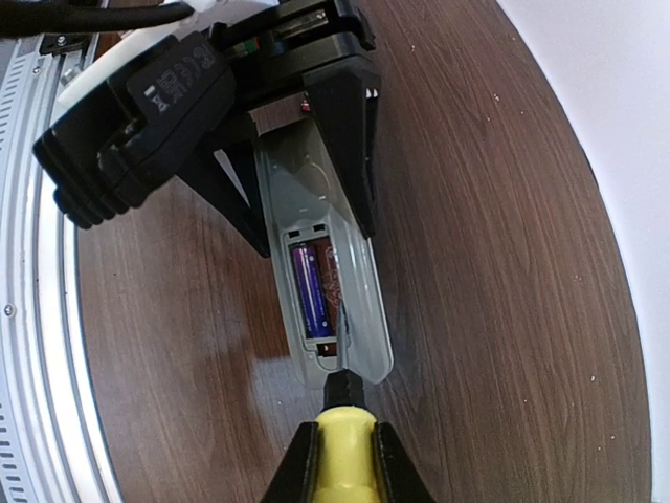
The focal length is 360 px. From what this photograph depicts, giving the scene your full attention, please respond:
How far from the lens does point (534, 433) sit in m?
0.323

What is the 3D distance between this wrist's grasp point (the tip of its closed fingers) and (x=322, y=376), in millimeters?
67

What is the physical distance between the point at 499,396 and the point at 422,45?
460 mm

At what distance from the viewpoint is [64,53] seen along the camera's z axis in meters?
0.292

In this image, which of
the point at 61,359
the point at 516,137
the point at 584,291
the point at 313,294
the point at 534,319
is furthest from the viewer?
the point at 516,137

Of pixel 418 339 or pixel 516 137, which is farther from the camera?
pixel 516 137

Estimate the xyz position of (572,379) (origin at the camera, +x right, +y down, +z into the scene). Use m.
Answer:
(0.289, 0.162, 0.357)

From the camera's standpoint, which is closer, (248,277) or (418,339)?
(248,277)

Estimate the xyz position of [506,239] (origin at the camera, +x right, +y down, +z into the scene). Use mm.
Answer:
(191, -12, 380)

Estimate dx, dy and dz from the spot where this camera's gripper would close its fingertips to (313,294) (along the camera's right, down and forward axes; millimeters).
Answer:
(-14, -34, 68)

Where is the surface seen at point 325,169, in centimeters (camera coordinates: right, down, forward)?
(-0.7, -3.6, 15.6)

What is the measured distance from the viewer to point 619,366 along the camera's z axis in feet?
1.279

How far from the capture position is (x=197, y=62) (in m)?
0.072

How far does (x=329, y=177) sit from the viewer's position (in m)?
0.156

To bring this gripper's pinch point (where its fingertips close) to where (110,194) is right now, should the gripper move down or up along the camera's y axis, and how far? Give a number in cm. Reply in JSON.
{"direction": "up", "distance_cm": 6.5}

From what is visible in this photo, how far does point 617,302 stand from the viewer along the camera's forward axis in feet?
1.380

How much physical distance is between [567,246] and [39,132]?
646 mm

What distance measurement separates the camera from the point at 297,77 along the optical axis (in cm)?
11.2

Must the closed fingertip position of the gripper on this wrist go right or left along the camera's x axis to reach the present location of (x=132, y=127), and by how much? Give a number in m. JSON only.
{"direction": "left", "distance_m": 0.041}

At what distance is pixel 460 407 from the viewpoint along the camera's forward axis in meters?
0.309

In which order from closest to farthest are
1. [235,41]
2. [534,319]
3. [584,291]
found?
[235,41], [534,319], [584,291]

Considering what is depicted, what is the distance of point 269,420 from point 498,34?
0.683m

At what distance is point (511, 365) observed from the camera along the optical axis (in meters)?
0.337

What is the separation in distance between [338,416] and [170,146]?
0.077 m

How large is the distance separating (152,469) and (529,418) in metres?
0.378

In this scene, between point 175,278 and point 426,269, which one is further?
point 426,269

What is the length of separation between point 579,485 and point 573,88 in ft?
2.088
